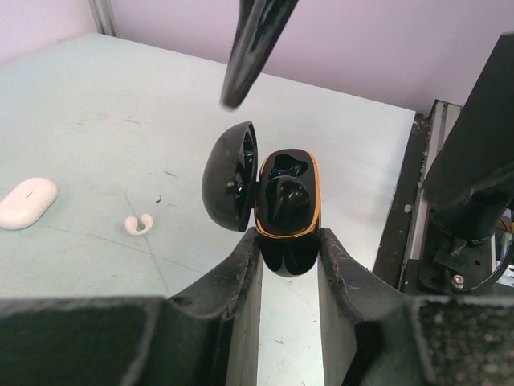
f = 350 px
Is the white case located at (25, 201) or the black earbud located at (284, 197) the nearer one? The black earbud
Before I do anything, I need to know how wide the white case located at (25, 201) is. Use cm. Roughly 4.2 cm
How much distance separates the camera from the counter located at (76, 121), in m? Roughly 0.495 m
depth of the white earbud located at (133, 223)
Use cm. Roughly 35.5 cm
